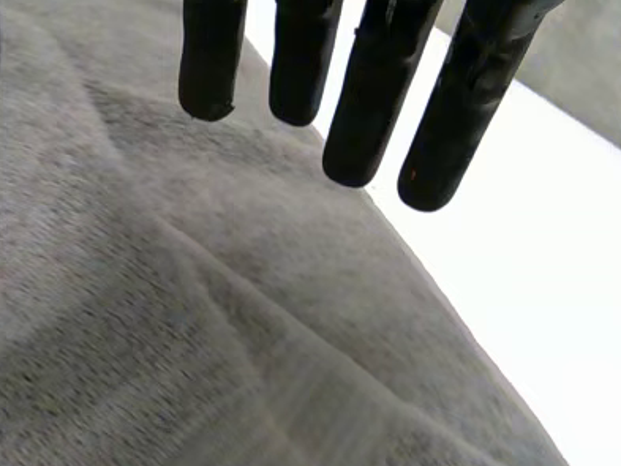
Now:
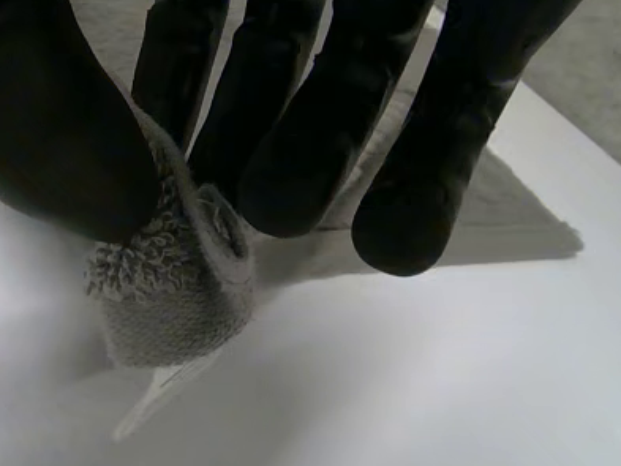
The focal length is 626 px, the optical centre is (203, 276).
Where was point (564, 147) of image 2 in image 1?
out of view
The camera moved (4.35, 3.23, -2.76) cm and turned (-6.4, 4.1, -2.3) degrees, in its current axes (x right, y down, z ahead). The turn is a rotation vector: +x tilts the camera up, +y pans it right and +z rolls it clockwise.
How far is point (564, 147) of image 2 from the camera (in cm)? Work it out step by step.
In image 1: out of view, so can't triangulate
Depth ≈ 51.8 cm
